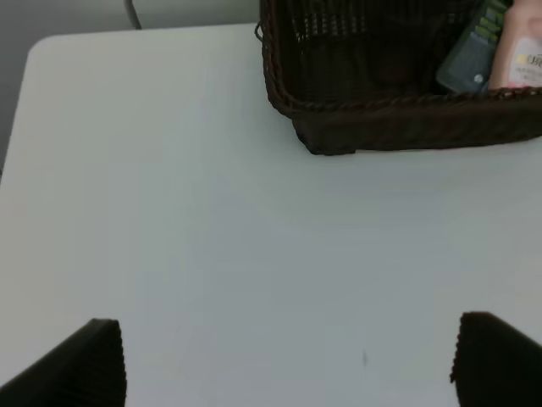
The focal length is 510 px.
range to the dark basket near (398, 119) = 43.5 cm
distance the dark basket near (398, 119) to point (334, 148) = 7.5 cm
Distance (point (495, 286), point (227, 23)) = 41.9 cm
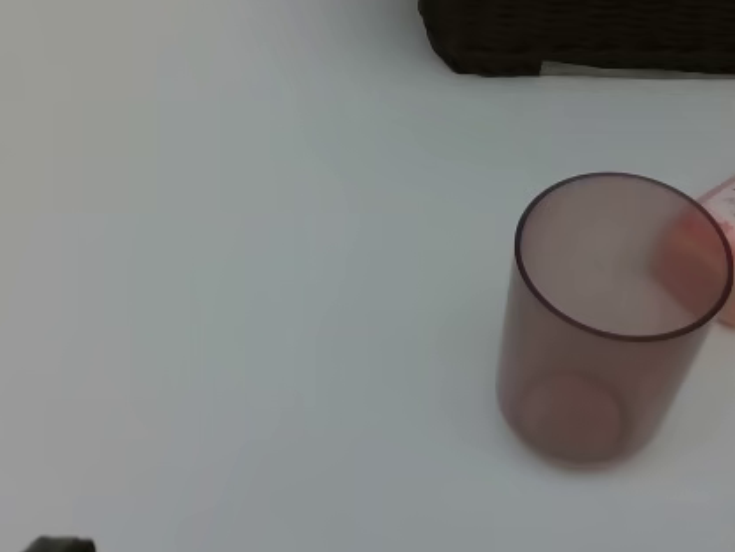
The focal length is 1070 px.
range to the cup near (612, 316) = 38.2 cm
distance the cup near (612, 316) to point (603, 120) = 15.6 cm
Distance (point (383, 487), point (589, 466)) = 7.6 cm
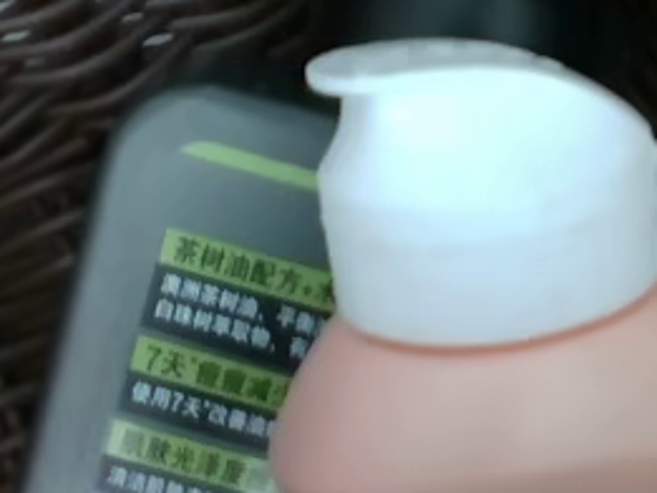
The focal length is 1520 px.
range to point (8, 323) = 22.3 cm
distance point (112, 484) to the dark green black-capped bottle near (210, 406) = 1.2 cm
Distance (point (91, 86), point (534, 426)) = 11.6 cm
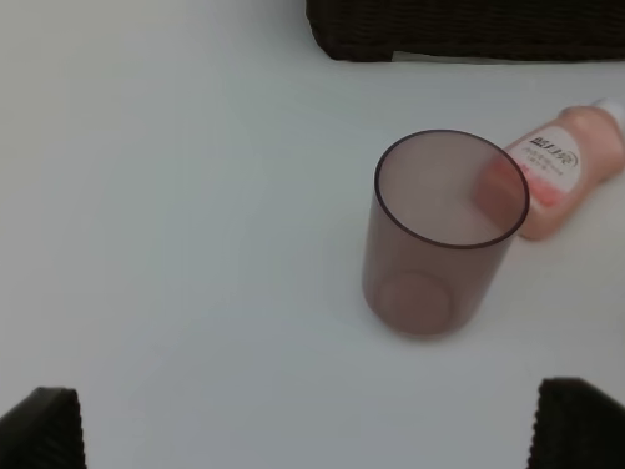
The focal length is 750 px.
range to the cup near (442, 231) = 38.7 cm
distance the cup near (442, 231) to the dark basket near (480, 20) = 17.8 cm
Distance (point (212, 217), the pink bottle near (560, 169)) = 19.8 cm
